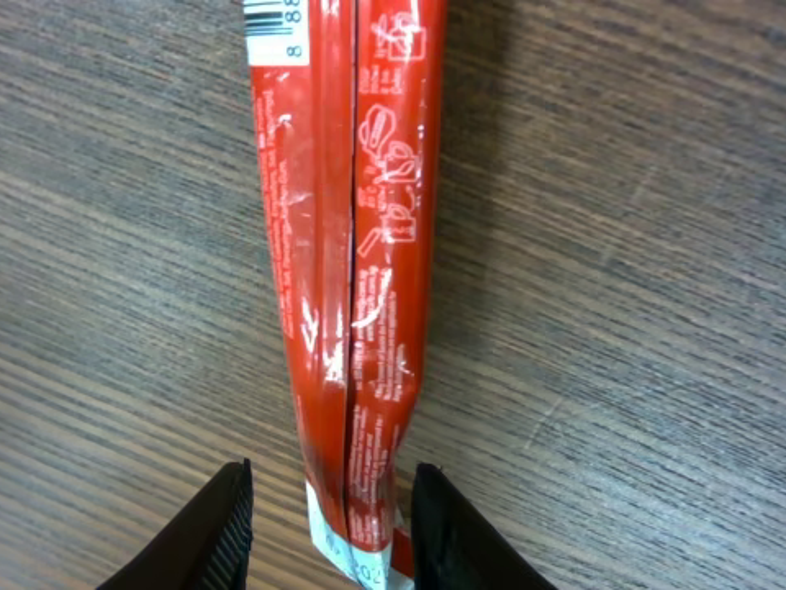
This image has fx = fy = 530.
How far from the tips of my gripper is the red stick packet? around 7.1 cm
